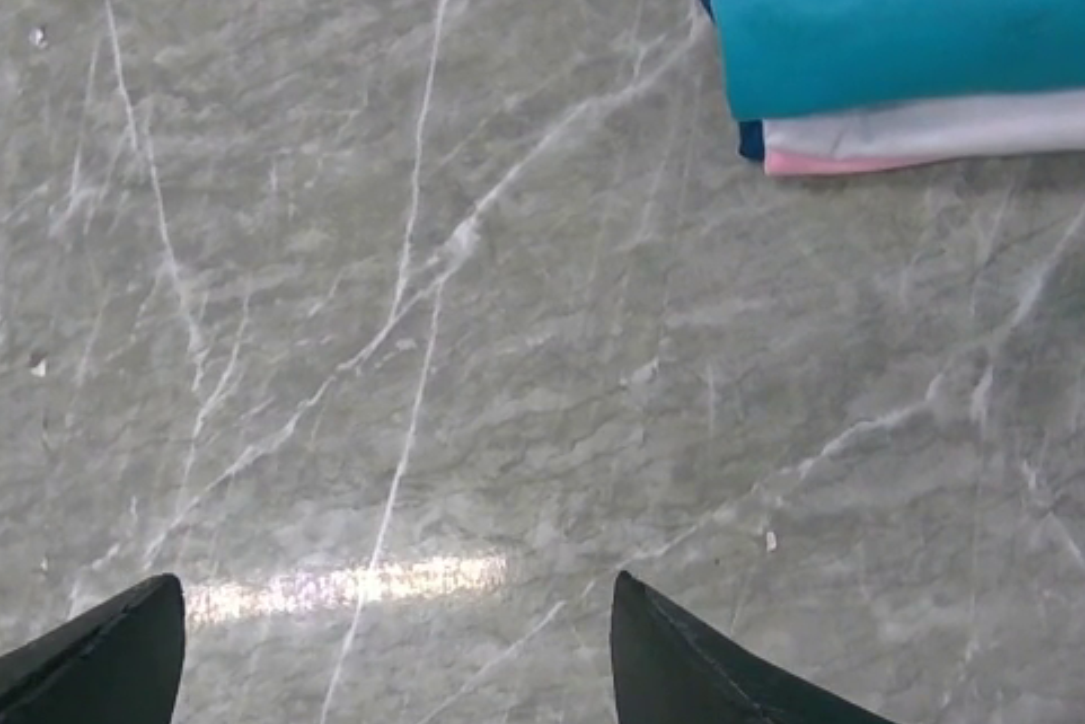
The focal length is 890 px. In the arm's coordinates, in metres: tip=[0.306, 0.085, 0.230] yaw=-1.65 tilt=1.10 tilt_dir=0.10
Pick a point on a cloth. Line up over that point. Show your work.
Cloth: at (824, 32)
Where the gripper would land: (598, 639)
Error right in the picture ~ 0.092 m
Error up in the picture ~ 0.189 m
Picture right, in the arm's axes = (cos(yaw), sin(yaw)) = (cos(-1.65), sin(-1.65)) = (-0.079, -0.997)
Picture up, in the arm's axes = (-sin(yaw), cos(yaw)) = (0.997, -0.079)
Move = error right * picture right + error up * picture up = 0.092 * (-0.079, -0.997) + 0.189 * (0.997, -0.079) = (0.181, -0.107) m
New position = tip + move = (0.306, 0.085) + (0.181, -0.107) = (0.487, -0.022) m
Distance to move = sqrt(0.181**2 + (-0.107)**2) = 0.210 m
Lined up to begin with (within 0.02 m)? 0.210 >= 0.02, so no
